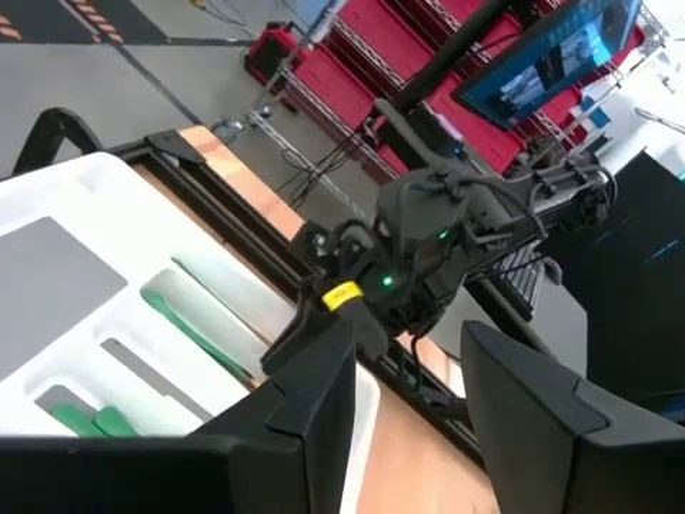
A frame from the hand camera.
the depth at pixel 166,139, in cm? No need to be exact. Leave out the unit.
61
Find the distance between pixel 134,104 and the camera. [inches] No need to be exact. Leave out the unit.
84
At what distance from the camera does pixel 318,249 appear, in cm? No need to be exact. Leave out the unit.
41
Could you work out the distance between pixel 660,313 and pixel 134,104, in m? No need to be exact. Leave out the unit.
3.46
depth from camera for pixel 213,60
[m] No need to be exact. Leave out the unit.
3.01
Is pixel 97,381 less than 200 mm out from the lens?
no
